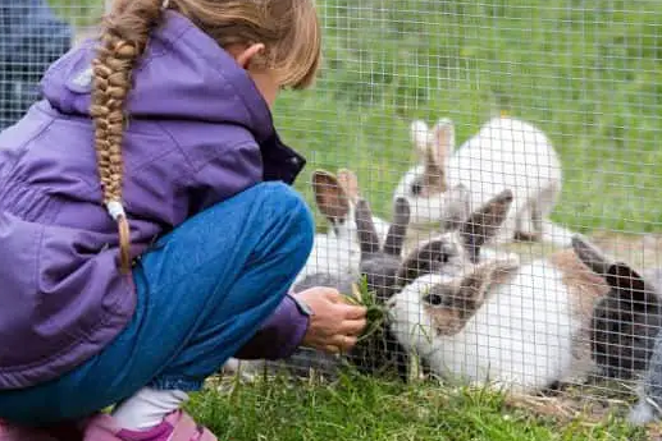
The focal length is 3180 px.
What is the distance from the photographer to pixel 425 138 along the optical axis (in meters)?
10.8

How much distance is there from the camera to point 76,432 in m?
7.37

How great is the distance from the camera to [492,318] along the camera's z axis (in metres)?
8.23

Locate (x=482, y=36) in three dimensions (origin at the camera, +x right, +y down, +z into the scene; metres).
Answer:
(0.52, -0.63, 10.91)

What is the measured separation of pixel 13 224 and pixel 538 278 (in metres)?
2.18

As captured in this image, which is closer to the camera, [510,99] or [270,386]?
[270,386]

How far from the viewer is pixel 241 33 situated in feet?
23.0

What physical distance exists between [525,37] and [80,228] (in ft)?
24.6

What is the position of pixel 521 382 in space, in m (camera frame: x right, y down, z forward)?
(0.48, 0.41, 7.96)

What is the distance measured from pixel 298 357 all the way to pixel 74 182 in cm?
192

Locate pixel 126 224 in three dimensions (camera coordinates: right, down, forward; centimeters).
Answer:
(-42, 1, 650)

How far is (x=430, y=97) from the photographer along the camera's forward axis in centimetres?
918

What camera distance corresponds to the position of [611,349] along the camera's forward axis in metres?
7.93

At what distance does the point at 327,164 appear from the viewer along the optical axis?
9.16 meters

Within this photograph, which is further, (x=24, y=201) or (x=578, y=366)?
(x=578, y=366)

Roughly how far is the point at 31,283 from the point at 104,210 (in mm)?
290

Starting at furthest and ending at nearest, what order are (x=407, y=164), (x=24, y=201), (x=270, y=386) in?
1. (x=407, y=164)
2. (x=270, y=386)
3. (x=24, y=201)

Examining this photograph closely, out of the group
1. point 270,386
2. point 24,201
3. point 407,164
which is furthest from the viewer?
point 407,164

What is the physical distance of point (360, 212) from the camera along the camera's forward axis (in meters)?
8.81

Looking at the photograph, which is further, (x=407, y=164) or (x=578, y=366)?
(x=407, y=164)

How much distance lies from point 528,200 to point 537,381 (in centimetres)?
267

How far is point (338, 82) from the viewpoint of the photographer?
30.1 ft

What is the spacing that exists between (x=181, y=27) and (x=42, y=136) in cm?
38
